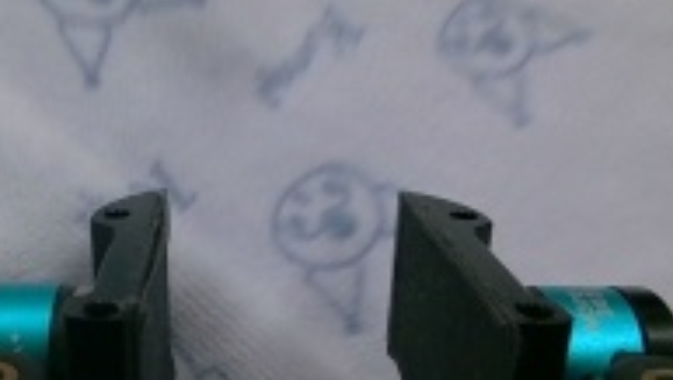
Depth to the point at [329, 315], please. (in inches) 5.7 in.
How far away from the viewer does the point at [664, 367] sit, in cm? 7.7 cm.
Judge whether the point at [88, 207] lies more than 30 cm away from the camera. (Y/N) N.
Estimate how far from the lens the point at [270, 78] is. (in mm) 163 mm.
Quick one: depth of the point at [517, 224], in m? 0.171 m.
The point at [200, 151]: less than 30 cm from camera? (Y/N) Y.
